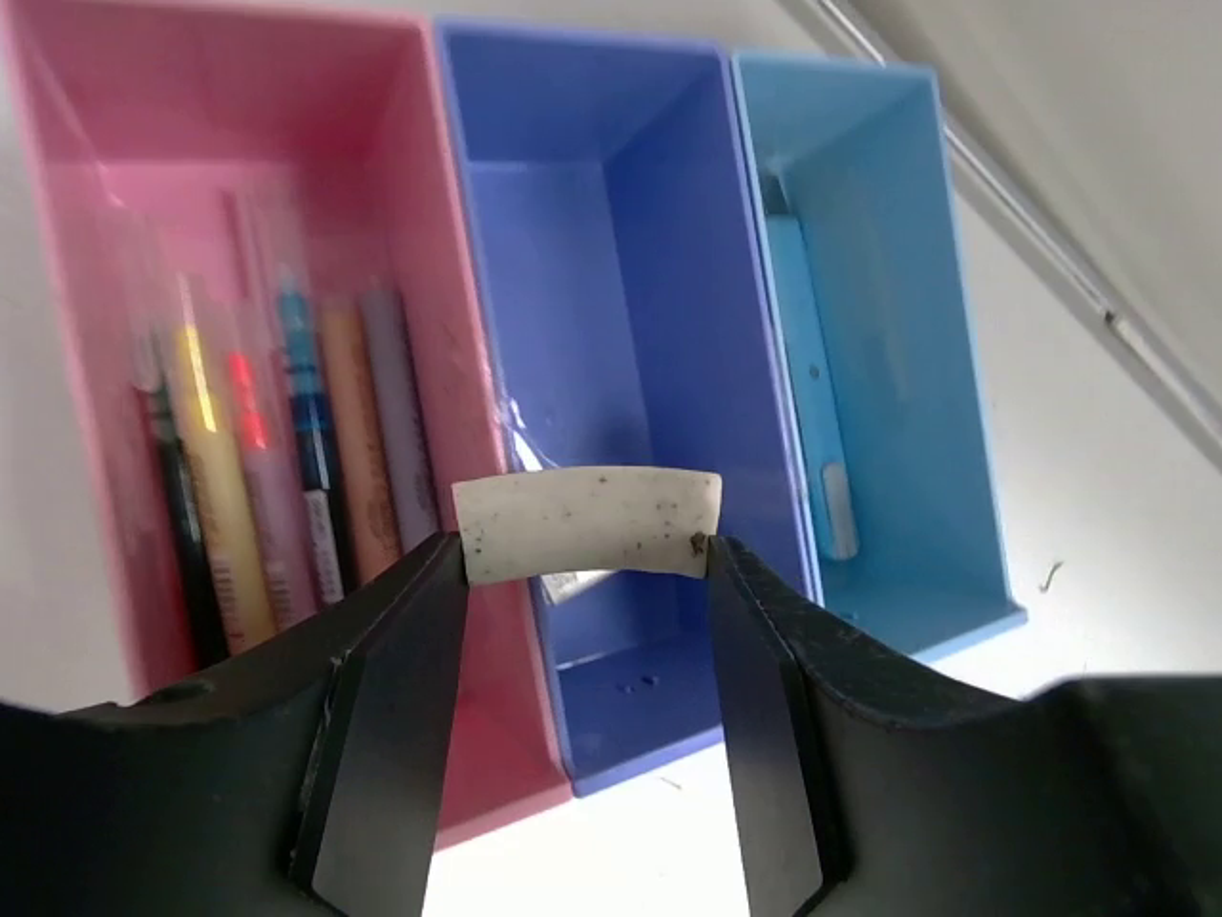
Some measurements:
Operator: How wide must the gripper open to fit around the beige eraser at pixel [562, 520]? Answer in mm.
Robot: 19mm
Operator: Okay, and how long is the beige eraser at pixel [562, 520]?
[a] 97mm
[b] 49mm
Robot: b
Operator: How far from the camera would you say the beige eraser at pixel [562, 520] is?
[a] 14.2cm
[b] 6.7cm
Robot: a
